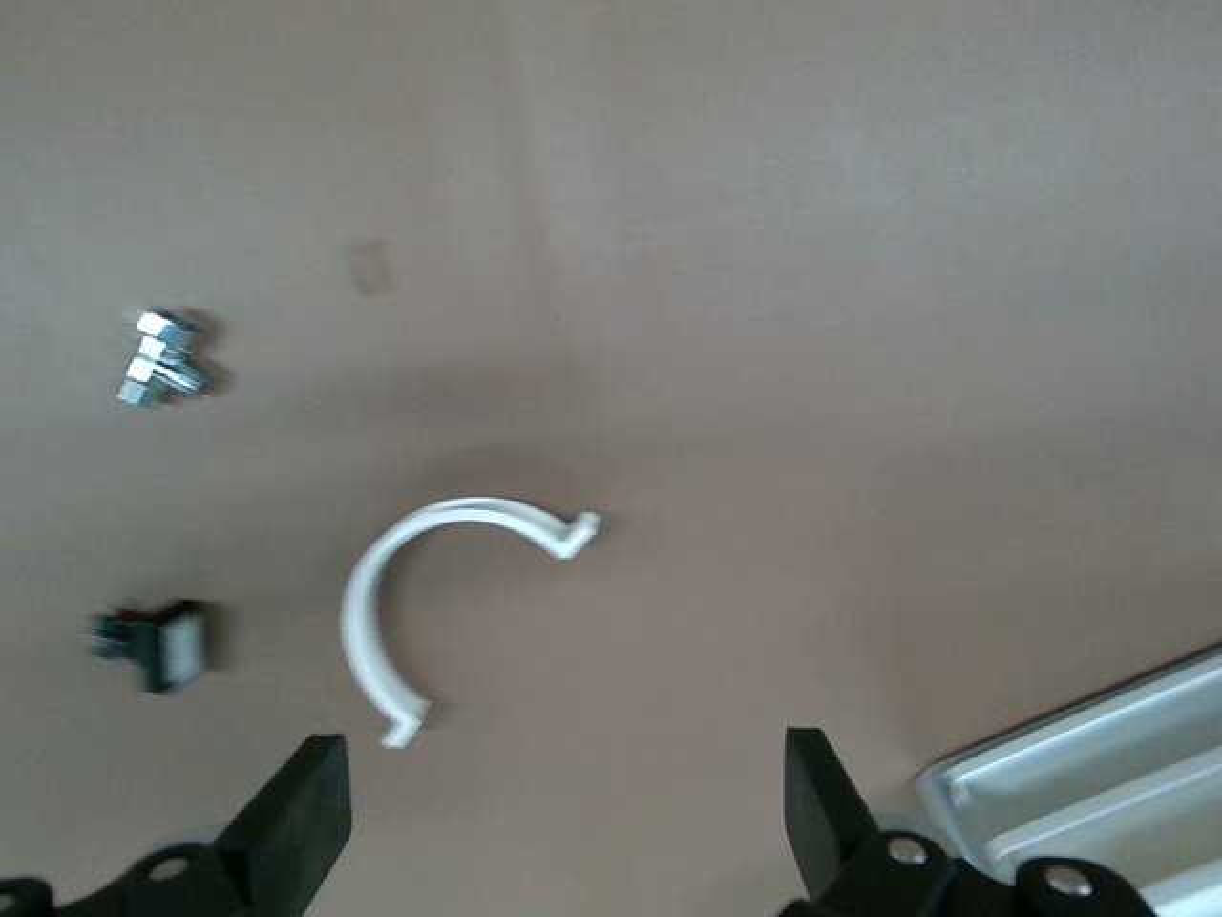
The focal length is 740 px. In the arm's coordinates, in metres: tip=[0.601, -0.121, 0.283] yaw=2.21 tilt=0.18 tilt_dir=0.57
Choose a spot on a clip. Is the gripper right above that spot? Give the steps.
Clip: at (365, 608)
Where the gripper would land: (604, 443)
Gap right in the picture ≈ -0.150 m
Gap up in the picture ≈ -0.100 m
Picture right, in the arm's axes = (cos(yaw), sin(yaw)) = (cos(2.21), sin(2.21)) = (-0.597, 0.803)
Picture up, in the arm's axes = (-sin(yaw), cos(yaw)) = (-0.803, -0.597)
Move = gap right · picture right + gap up · picture up = -0.150 · (-0.597, 0.803) + (-0.100) · (-0.803, -0.597) = (0.170, -0.061) m
New position = tip + move = (0.601, -0.121) + (0.170, -0.061) = (0.771, -0.182) m
Length of the move = √(0.170² + (-0.061)²) = 0.181 m
Lined up (within 0.02 m)? 0.181 ≥ 0.02, so no
